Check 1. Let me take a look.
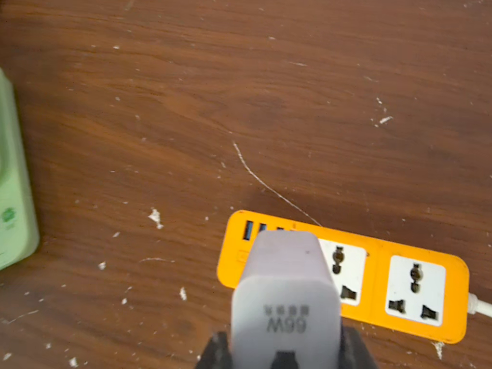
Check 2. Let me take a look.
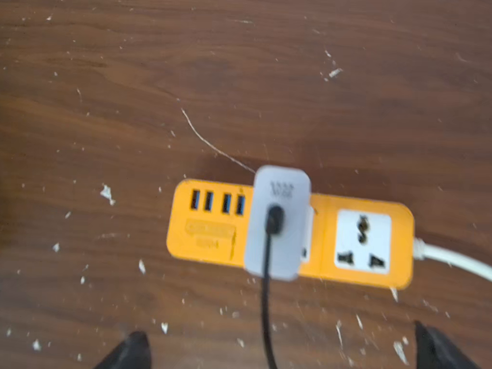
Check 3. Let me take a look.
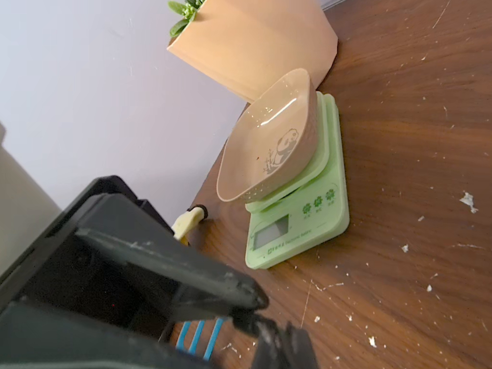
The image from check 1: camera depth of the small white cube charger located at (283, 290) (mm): 84
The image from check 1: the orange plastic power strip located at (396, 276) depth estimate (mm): 201
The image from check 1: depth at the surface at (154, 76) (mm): 314
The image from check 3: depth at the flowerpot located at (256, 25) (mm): 380
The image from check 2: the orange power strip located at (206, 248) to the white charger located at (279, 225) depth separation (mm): 60
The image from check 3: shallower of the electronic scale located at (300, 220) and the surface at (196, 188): electronic scale located at (300, 220)
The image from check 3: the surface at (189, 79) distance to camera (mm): 668
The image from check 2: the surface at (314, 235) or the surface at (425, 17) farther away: surface at (425, 17)
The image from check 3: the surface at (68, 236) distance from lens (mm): 134
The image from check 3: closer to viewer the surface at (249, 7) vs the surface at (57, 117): surface at (249, 7)
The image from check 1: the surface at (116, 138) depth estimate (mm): 306
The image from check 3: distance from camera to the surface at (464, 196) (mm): 212
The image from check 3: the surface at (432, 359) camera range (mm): 187
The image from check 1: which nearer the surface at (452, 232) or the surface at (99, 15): surface at (452, 232)
